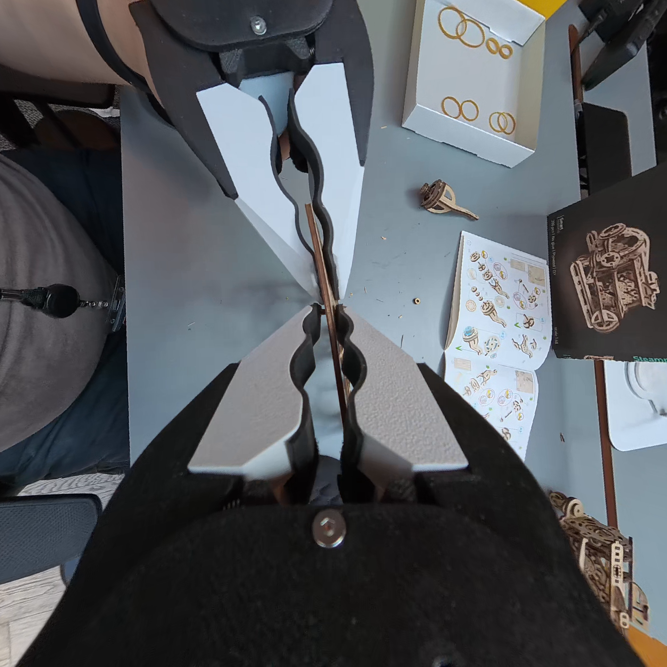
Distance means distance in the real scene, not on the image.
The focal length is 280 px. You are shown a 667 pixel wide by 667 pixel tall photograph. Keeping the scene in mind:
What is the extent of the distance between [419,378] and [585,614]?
5.5 cm

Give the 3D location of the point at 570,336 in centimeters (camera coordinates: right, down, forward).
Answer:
(30.4, 0.3, 35.8)

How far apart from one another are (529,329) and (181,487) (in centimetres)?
40.5

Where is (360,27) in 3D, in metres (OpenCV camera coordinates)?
(0.011, -0.130, 0.119)

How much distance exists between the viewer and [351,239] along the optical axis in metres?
0.142

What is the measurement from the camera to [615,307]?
313 mm

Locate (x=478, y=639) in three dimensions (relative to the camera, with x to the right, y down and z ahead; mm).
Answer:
(20, 42, 39)

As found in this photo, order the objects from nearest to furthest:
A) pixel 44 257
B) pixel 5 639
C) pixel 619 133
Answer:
pixel 44 257 → pixel 619 133 → pixel 5 639

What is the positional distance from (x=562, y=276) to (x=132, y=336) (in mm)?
503

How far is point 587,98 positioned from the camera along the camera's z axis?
0.425 metres

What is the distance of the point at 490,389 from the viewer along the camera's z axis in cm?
34.4

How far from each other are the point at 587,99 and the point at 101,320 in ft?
2.438

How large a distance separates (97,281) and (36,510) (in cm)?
26.9

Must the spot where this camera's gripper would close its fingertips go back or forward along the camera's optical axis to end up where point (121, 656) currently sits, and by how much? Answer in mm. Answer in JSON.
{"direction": "back", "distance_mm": 116}

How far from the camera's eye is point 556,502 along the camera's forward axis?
1.169 ft

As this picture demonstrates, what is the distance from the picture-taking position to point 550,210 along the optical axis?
1.293 feet

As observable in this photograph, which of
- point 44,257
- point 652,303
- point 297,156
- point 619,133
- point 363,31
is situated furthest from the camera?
point 619,133

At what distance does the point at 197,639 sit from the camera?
3.9 cm

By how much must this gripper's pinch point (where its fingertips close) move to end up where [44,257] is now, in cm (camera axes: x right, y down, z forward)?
(-26.0, -5.5, 10.0)

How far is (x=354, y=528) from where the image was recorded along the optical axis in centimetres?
5.0

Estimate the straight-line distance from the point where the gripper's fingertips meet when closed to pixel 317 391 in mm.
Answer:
161

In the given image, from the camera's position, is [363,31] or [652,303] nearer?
[363,31]

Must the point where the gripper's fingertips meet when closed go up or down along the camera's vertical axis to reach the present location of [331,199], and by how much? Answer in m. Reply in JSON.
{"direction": "up", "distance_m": 0.050}

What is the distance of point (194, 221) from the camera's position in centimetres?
27.0

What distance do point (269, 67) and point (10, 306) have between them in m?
0.274

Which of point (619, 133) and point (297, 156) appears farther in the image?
point (619, 133)

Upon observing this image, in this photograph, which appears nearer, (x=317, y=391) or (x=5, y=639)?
(x=317, y=391)
